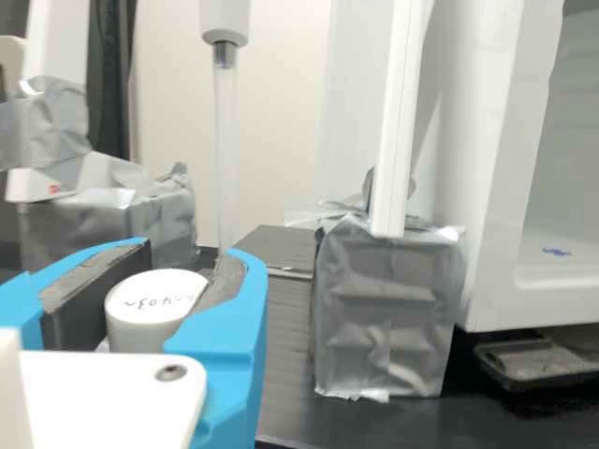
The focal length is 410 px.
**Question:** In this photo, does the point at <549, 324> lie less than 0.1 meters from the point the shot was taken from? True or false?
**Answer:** false

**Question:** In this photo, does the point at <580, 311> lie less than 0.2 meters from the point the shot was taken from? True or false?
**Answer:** false

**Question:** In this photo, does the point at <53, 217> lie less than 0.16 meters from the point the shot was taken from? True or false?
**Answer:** false

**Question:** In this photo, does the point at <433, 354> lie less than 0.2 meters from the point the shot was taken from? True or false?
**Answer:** false

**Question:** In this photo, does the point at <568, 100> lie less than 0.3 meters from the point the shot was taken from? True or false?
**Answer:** false

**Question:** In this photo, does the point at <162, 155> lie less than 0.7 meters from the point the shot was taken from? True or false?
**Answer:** false

